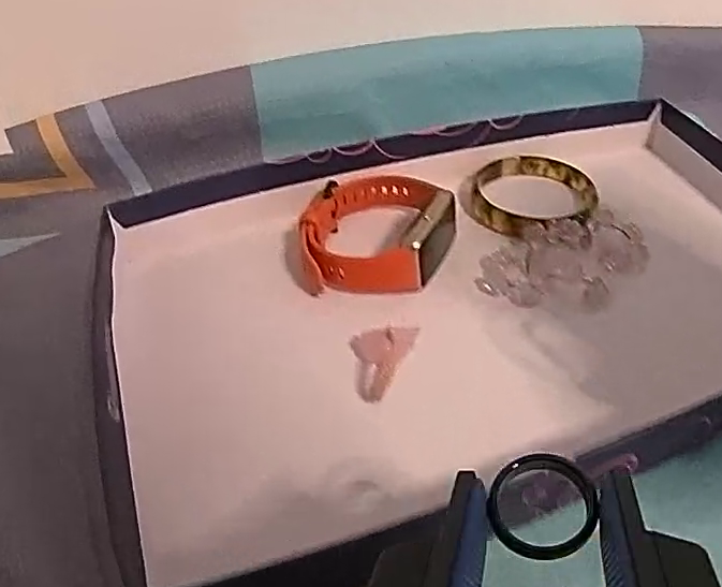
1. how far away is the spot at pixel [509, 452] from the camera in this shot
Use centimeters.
20.5cm
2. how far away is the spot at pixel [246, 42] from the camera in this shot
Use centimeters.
34.7cm
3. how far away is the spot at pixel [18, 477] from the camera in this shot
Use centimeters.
21.1cm
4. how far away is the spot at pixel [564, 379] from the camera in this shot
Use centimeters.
22.5cm
